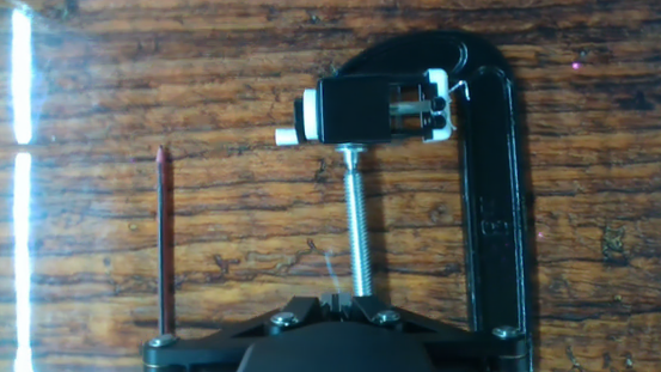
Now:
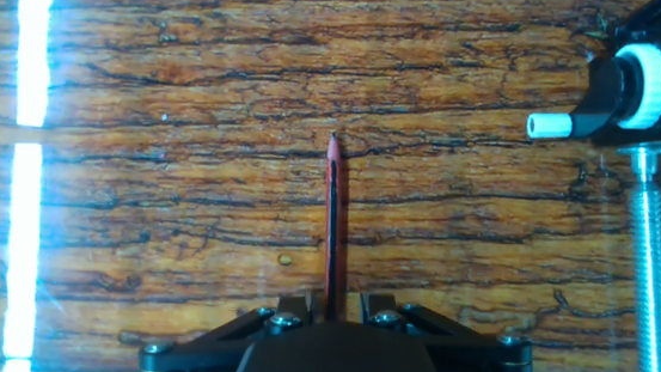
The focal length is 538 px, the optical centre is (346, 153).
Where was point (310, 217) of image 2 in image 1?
[148, 199]
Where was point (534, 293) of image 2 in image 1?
[295, 242]
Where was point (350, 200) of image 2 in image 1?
[175, 187]
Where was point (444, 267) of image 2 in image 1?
[236, 227]
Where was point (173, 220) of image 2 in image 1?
[62, 204]
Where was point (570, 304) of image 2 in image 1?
[317, 247]
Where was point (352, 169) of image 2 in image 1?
[175, 167]
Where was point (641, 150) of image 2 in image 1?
[346, 149]
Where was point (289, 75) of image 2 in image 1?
[133, 109]
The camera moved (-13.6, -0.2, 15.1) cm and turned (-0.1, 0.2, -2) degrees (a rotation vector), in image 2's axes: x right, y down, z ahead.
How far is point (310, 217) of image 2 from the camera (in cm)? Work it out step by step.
In image 1: (148, 199)
Lens distortion: small
Corrected for the turn = (148, 199) rotated by (0.1, -0.2, 2) degrees = (144, 191)
Shift in x = 144 - 310 = -166 px
Pixels from centre = 144 - 346 = -202 px
Depth = (focal length * move right - pixels from centre * move ahead) / shift = (538 * (-13.6) - (-202) * 15.1) / (-166) = (-7316.8 - (-3050.2)) / (-166) = -4266.6 / (-166) = 25.7 cm
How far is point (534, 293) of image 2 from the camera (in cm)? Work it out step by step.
In image 1: (295, 242)
Lens distortion: small
Corrected for the turn = (295, 242) rotated by (0.1, -0.2, 2) degrees = (290, 239)
Shift in x = 290 - 534 = -244 px
Pixels from centre = 290 - 346 = -56 px
Depth = (focal length * move right - pixels from centre * move ahead) / shift = (538 * (-13.6) - (-56) * 15.1) / (-244) = (-7316.8 - (-845.6)) / (-244) = -6471.2 / (-244) = 26.5 cm
